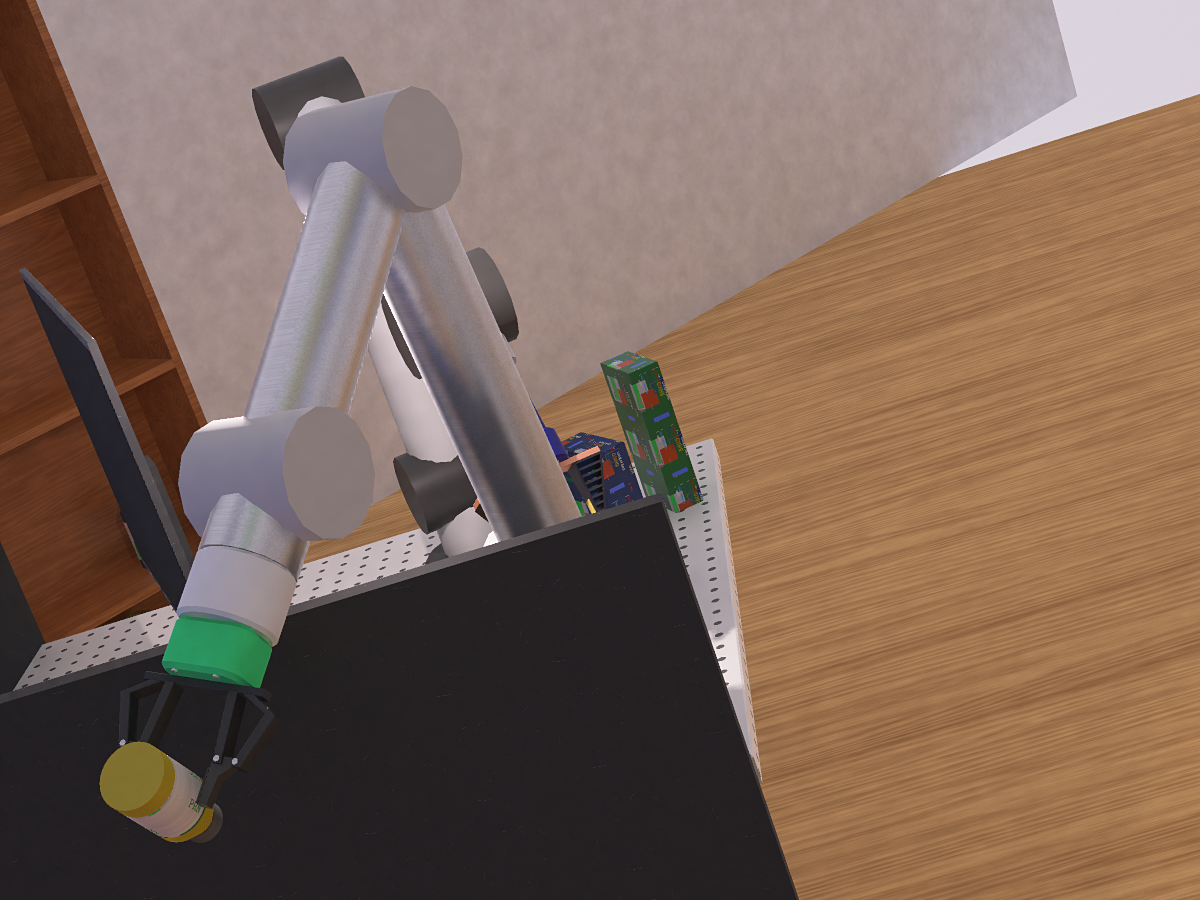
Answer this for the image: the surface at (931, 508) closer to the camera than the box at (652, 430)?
Nope.
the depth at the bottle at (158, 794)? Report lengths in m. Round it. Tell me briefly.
Depth: 1.4 m.
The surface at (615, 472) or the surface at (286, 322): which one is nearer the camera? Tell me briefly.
The surface at (286, 322) is closer to the camera.
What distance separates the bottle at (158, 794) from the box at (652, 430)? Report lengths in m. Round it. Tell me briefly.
Straight line: 1.1 m.
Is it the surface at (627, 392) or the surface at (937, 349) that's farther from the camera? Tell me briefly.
The surface at (937, 349).
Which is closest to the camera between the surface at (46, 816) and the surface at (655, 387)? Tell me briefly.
the surface at (46, 816)
